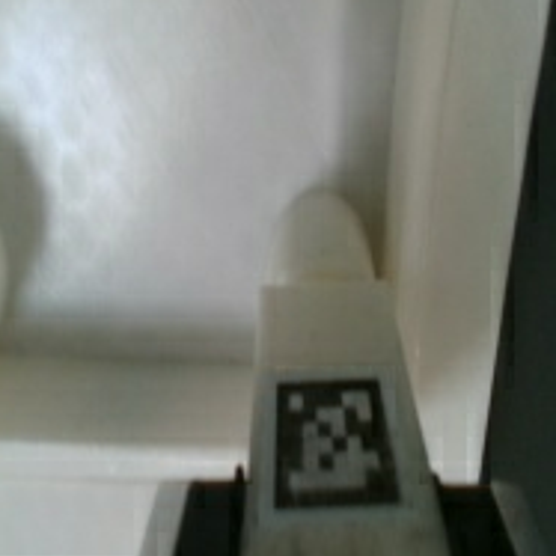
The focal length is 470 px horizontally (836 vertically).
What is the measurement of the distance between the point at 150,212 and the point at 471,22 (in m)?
0.093

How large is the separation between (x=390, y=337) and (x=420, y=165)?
2.9cm

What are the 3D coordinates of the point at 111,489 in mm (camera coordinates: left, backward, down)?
(47, -138, 34)

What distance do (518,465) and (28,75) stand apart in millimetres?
172

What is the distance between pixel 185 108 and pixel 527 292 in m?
0.111

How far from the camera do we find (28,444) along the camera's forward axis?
0.137m

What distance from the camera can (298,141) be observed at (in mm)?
135

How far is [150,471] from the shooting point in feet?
0.447

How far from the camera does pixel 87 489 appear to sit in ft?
0.456

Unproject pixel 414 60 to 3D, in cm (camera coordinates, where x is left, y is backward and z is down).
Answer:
(-3.2, -10.8, -2.9)

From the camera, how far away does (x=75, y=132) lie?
138mm

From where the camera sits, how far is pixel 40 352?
0.157 m

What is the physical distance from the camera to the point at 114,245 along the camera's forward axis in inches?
5.76

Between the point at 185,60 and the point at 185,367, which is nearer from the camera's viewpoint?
the point at 185,60

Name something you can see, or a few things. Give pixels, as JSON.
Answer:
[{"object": "leg", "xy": [331, 414]}]

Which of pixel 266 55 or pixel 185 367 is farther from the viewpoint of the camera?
pixel 185 367

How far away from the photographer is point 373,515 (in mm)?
71
